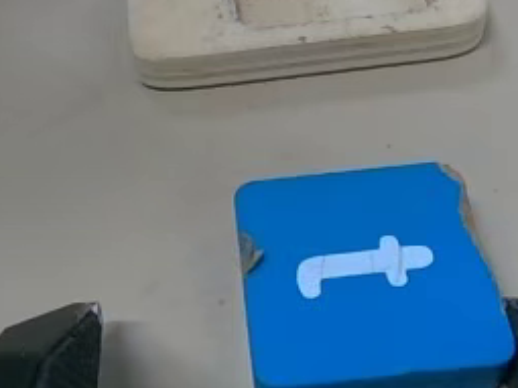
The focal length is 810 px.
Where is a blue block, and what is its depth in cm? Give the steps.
Position in the image: (374, 301)
Opposite edges: (247, 301), (491, 274)
Span in the image = sqrt((491 - 247)^2 + (301 - 274)^2) = 245 px
True span: about 3.0 cm
Depth = focal length * true span / span in the image = 810 * 3.0 / 245 = 9.9 cm
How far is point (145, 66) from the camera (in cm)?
12.8
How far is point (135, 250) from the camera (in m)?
0.113
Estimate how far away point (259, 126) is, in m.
0.125
